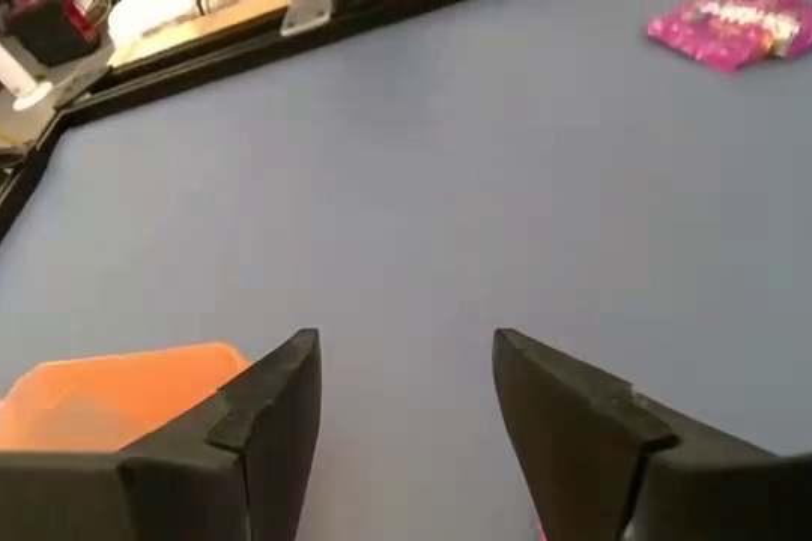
**Rotating the image by a half turn, which half holds the magenta packet at [725, 32], right or left?**
left

**From the camera's perspective, should a hand pushing the magenta packet at [725, 32] sideways toward the gripper start on its left or right side?**
right

**If the right half of the photo were blacked out, could you still see the part of the orange bin at [83, 404]?**
yes

